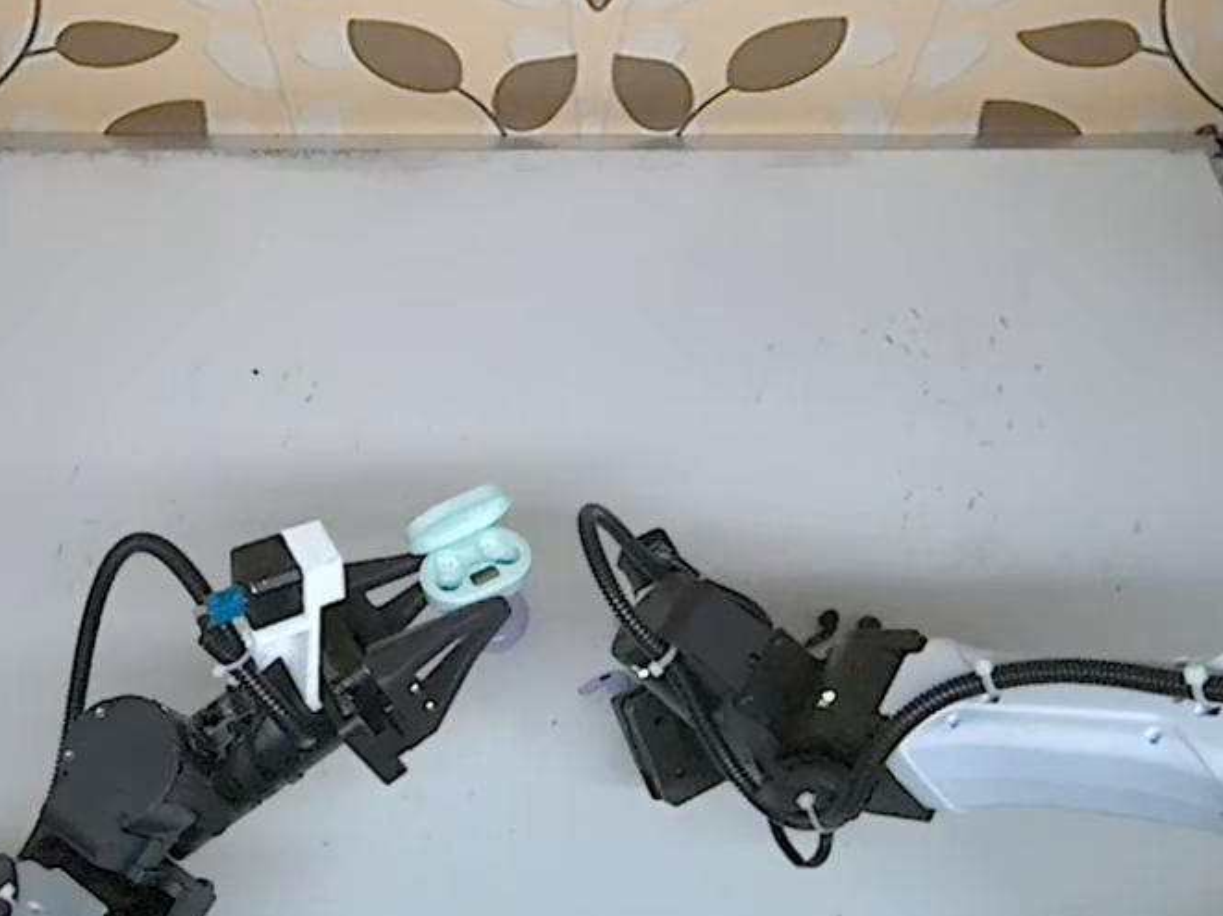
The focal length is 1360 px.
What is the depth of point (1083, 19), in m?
1.159
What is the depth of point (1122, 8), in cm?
114.1
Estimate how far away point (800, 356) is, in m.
1.088
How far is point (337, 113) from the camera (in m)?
1.236
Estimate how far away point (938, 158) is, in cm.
121.9
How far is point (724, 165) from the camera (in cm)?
122.1
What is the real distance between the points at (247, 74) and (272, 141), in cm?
7.1
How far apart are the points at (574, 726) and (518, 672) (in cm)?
5.2
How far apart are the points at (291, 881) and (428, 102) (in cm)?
65.2
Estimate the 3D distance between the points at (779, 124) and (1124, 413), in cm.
38.5
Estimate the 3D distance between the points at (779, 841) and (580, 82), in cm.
67.4
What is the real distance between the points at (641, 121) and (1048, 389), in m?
0.423
